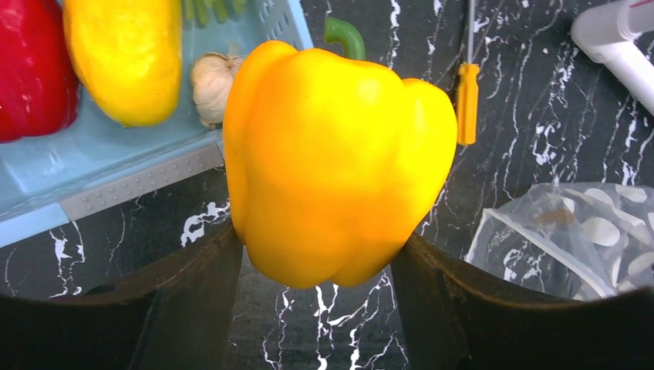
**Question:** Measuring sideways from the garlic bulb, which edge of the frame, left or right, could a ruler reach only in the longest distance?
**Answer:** Right.

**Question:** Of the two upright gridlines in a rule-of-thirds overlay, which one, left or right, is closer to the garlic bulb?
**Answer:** Left.

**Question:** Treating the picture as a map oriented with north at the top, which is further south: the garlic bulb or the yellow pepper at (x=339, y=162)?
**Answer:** The yellow pepper.

